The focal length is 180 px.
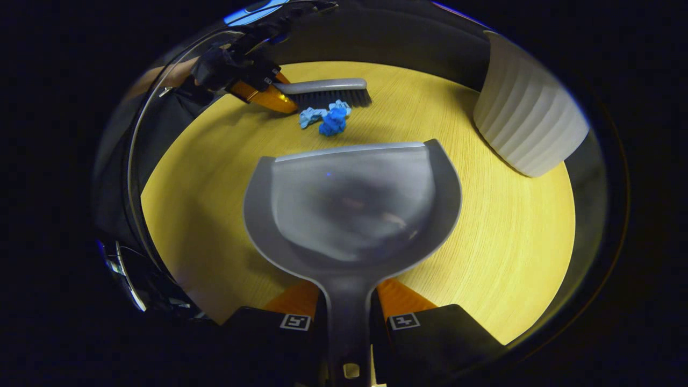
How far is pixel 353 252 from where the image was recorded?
152 mm

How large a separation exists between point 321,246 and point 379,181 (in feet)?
0.306

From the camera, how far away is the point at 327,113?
22.4cm

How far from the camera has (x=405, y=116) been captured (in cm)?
23.6

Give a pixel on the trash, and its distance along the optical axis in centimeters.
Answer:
(328, 118), 21.4 centimeters

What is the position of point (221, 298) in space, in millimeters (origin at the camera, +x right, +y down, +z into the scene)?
(-168, 155, 149)

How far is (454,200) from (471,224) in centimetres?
6.2

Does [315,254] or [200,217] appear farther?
[200,217]

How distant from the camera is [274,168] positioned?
0.616ft

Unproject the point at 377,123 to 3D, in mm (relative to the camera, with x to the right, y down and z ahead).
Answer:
(48, -126, 233)

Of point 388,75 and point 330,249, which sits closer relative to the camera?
point 330,249

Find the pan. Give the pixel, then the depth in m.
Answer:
(352, 207), 0.168 m

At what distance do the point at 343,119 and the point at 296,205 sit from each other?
0.488 ft

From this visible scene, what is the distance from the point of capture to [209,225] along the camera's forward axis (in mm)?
197

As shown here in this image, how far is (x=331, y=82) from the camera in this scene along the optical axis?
21.1cm

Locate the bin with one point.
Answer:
(529, 123)

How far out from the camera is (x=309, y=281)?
120mm

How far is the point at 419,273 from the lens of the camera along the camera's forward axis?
0.144 m

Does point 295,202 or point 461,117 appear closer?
point 295,202

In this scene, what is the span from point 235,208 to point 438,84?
512 mm
